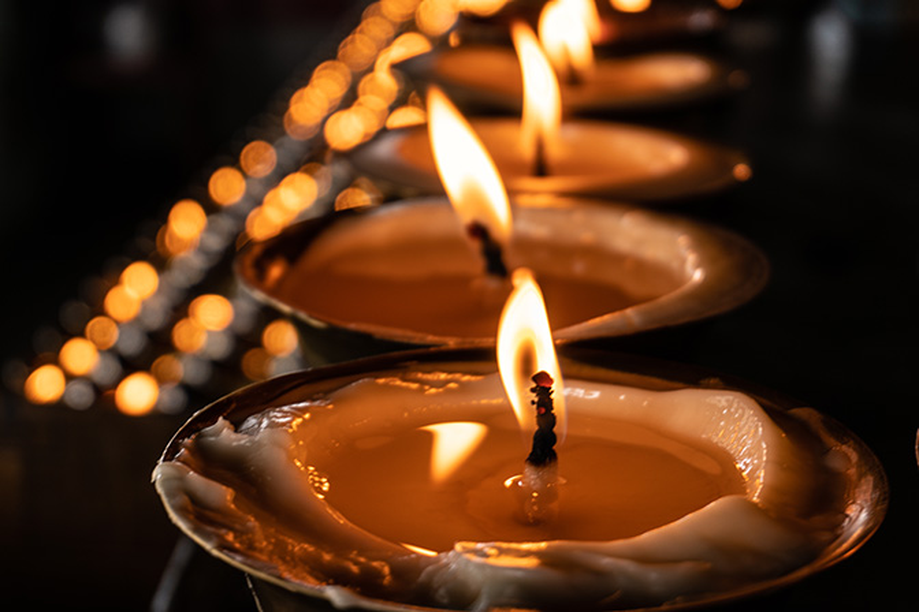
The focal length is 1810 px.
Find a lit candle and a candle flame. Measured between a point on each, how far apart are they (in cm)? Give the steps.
Lit candle: at (465, 525), depth ≈ 17.8 cm
Candle flame: at (528, 350), depth ≈ 19.0 cm
Gap across the image ≈ 1.8 cm
Depth gap = 19.0 - 17.8 = 1.2 cm
Distance = √(gap across the image² + depth gap²) = √(1.8² + 1.2²) = 2.2 cm
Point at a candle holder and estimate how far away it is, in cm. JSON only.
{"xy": [461, 302], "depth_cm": 25.1}
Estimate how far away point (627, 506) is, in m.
0.183
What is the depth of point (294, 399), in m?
0.190
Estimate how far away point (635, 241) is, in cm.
26.2
